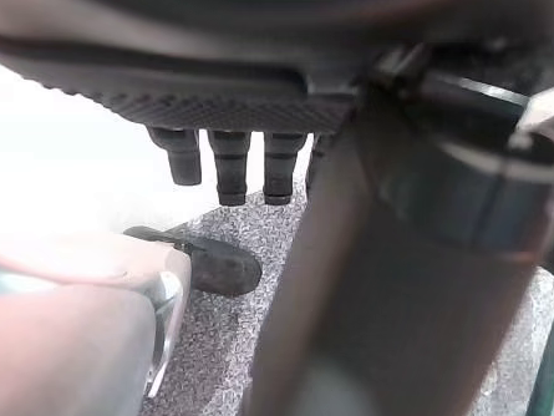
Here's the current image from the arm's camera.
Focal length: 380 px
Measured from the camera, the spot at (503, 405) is 26 in away.
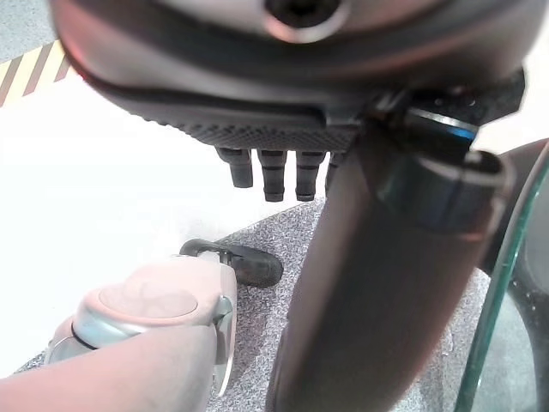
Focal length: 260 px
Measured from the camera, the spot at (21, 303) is 19 in away.
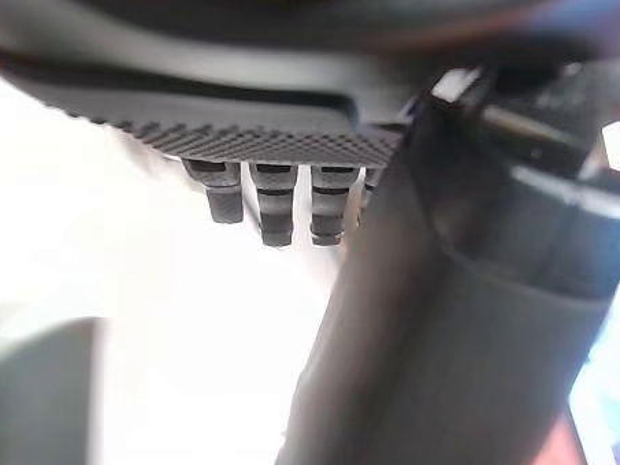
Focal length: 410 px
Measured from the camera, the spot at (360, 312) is 3 in away.
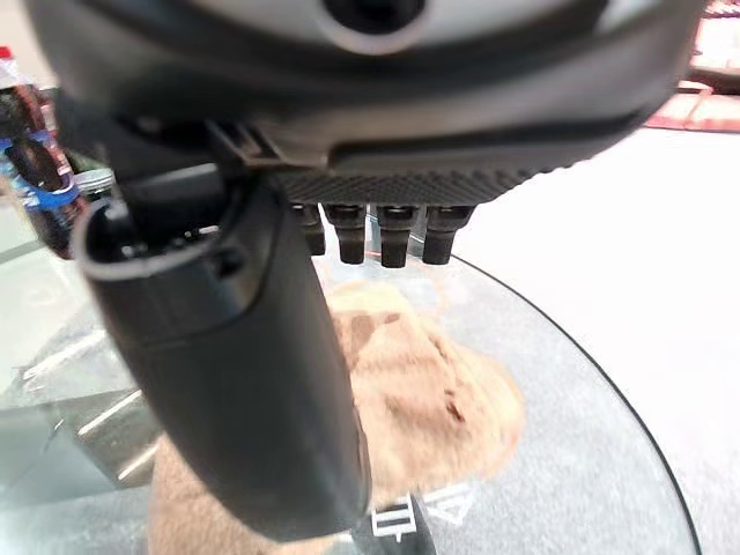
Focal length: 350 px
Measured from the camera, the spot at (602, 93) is 2 in away.
